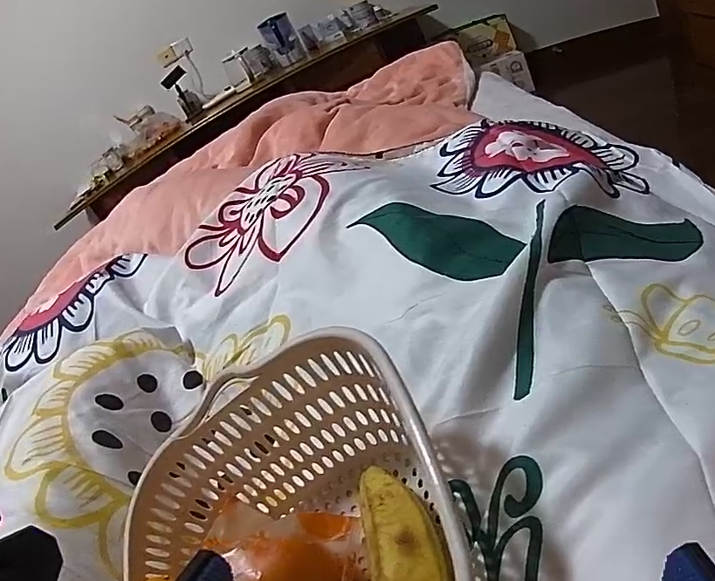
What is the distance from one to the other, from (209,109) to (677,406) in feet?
8.961

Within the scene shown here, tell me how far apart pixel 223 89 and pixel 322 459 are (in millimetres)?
2796

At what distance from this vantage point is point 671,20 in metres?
2.554

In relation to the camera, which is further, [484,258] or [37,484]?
[484,258]

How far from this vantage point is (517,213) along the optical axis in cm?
37.9

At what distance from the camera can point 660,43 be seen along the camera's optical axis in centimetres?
269.8

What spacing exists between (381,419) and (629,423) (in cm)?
11.1

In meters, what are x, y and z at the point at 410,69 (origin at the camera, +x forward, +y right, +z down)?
(1.243, 0.110, -0.549)

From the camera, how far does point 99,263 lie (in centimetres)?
101.8

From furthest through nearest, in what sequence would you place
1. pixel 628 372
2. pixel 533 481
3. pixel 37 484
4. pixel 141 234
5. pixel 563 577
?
1. pixel 141 234
2. pixel 37 484
3. pixel 628 372
4. pixel 533 481
5. pixel 563 577

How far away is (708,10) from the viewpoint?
1532 millimetres

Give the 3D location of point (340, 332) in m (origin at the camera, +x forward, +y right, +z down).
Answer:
(0.222, -0.007, 0.017)

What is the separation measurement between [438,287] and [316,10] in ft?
8.862

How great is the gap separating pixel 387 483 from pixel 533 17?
309.8 cm

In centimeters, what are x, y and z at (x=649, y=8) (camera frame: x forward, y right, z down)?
(264.5, 165.8, -185.8)

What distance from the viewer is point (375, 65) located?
229.9cm

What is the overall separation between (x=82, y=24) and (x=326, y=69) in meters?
1.427

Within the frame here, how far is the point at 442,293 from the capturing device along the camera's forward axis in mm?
312

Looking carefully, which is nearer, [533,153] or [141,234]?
[533,153]

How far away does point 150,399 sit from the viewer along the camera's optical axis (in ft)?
1.182

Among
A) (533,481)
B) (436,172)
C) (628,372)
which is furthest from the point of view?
(436,172)

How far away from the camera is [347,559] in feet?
0.688

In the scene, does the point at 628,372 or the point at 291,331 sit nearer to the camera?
the point at 628,372
